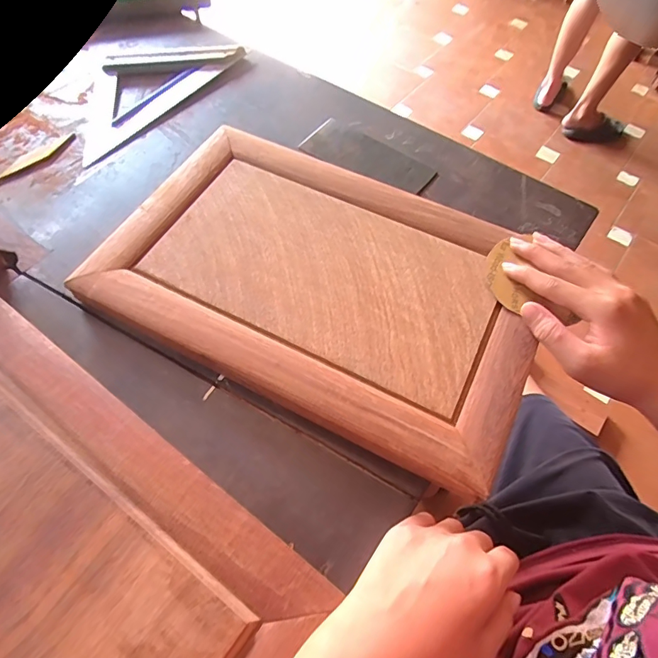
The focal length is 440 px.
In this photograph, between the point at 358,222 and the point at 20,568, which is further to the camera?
the point at 358,222

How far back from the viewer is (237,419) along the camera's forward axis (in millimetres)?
341

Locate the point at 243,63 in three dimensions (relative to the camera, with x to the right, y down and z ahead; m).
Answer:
(-0.108, -0.336, 0.551)

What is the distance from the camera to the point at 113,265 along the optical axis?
380 mm

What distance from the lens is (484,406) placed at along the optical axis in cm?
31.9

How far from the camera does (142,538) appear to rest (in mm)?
272

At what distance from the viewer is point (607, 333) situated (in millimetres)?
318

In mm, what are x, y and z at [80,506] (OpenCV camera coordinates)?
(-161, 115, 282)

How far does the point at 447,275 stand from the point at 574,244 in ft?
0.57

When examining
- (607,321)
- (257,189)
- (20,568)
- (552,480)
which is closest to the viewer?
(20,568)

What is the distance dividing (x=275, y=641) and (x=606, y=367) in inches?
11.37

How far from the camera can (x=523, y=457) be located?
54.9 centimetres

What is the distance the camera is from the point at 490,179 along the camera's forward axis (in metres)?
0.47

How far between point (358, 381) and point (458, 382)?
76mm

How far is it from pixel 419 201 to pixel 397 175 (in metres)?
0.09

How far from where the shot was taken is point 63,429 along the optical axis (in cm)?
31.2

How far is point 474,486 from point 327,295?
183 mm

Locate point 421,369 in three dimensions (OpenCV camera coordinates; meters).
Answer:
(0.071, 0.031, 0.335)

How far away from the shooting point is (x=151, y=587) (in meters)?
0.26

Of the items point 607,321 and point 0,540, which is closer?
point 0,540

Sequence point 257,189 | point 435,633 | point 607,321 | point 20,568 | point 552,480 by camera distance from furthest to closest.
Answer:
1. point 552,480
2. point 257,189
3. point 607,321
4. point 20,568
5. point 435,633

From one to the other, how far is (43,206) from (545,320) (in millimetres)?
490
